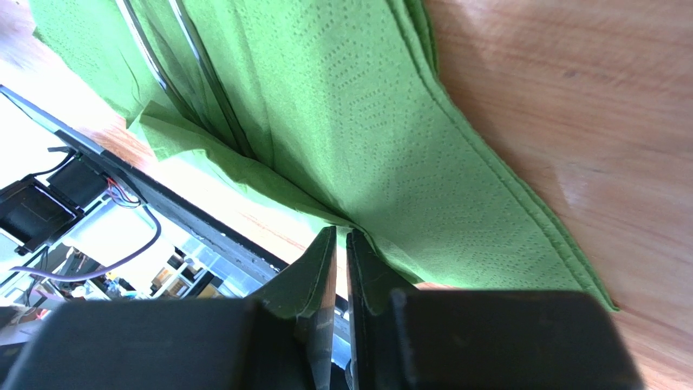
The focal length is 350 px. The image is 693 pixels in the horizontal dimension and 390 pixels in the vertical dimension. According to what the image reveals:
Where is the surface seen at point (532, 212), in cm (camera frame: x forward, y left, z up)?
(8.0, -4.4, -0.4)

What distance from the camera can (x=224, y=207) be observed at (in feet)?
0.914

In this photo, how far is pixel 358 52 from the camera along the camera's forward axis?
0.236ft

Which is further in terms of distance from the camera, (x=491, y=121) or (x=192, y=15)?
(x=192, y=15)

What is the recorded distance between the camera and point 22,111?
694 millimetres

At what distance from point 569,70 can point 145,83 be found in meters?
0.167

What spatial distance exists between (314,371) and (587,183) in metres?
0.065

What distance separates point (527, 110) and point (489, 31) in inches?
0.65

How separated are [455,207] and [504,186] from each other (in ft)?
0.052

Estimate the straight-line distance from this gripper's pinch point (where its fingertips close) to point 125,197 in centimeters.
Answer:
52.6

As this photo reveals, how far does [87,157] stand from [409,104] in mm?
580

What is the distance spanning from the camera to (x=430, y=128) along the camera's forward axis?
3.04 inches

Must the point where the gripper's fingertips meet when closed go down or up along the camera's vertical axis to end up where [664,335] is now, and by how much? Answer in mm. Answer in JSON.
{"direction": "down", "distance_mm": 19}

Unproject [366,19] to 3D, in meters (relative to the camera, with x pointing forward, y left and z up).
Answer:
(0.065, -0.005, 0.033)

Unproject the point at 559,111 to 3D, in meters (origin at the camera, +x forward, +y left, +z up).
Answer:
(0.060, -0.038, 0.014)

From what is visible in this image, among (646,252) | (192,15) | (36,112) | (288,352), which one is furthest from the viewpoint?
(36,112)

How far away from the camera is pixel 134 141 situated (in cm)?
29.1

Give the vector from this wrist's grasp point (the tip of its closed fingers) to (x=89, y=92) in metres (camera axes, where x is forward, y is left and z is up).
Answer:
(0.110, 0.189, 0.093)

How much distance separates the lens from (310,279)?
0.089m

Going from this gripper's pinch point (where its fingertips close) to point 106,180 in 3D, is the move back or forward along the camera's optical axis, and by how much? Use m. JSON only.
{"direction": "forward", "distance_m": 0.377}

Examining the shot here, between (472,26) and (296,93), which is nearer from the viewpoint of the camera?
(472,26)

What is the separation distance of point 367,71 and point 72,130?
0.599m

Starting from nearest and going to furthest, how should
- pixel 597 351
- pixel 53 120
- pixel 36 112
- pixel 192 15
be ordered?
pixel 597 351, pixel 192 15, pixel 53 120, pixel 36 112

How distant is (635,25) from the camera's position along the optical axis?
4.6 cm

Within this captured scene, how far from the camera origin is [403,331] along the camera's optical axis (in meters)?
0.032

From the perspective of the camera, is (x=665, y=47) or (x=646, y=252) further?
(x=646, y=252)

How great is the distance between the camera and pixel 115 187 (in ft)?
1.759
